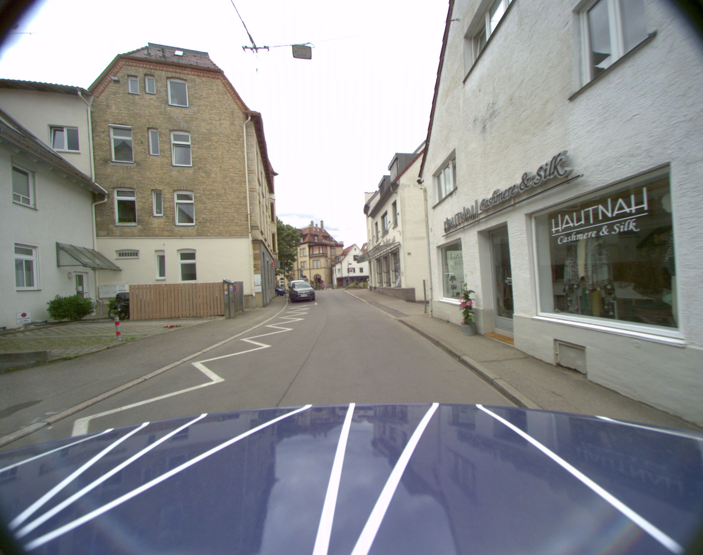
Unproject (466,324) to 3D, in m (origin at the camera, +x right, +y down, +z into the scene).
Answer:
(2.55, 0.99, 5.52)

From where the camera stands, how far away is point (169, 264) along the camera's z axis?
13.7 m

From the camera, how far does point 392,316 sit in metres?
10.4

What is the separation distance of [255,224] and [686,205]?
617 inches

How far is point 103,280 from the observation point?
42.4 ft

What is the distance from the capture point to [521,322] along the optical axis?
414cm

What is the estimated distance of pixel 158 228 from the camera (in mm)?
13549

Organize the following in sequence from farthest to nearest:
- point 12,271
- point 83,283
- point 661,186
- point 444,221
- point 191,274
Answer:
point 191,274, point 83,283, point 12,271, point 444,221, point 661,186

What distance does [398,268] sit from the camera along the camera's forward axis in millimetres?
16491

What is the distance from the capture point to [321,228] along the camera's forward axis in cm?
6641

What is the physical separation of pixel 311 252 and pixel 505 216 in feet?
186

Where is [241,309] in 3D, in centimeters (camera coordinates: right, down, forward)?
(-575, 148, 1274)

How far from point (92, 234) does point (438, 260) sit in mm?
16921

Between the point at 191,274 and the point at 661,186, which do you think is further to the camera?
the point at 191,274

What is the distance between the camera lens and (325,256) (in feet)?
191

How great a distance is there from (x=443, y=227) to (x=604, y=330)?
13.2 ft

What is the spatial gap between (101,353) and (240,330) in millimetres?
3519

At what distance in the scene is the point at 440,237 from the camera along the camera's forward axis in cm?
729

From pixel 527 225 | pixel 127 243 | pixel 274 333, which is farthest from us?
pixel 127 243

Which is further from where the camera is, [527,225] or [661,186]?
[527,225]

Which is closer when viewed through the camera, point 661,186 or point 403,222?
point 661,186

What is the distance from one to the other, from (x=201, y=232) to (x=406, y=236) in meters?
11.9

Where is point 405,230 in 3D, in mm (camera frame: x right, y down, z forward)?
(3138, -3014, 14870)
